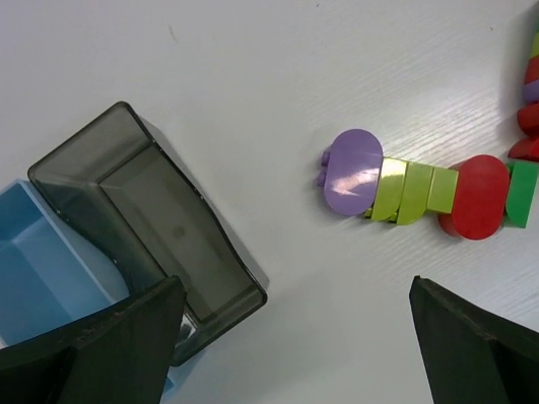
Q: With 25 centimeters more along my pointing direction, would I still be short of the dark grey container @ [147, 226]?
A: No
Q: How far forward along the gripper's axis does the light blue container @ [30, 267] sit relative to the gripper's fingertips (centimetres)?
A: 10
Q: What's the left-right separation from the fingertips to the dark grey container @ [147, 226] (centimetres)? Use signs: + is left.
A: 13
Q: Checking alignment with the light blue container @ [30, 267]: does the arm go left or right?
A: left
